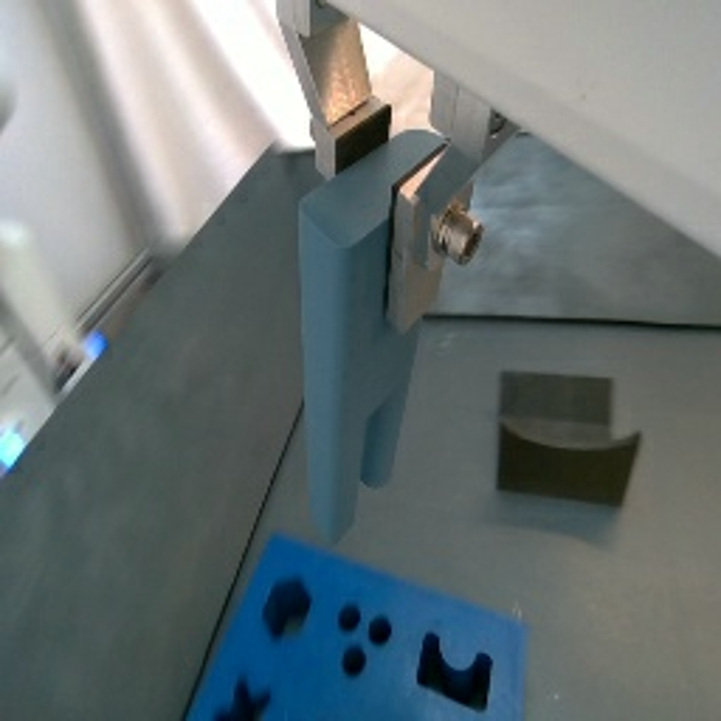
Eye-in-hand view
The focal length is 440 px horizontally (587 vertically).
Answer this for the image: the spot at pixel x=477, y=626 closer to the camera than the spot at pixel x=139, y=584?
Yes
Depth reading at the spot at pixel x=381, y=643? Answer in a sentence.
Its depth is about 14.3 inches.
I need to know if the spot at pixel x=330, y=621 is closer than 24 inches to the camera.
Yes
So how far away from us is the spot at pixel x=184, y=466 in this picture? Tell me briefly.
17.8 inches, roughly.
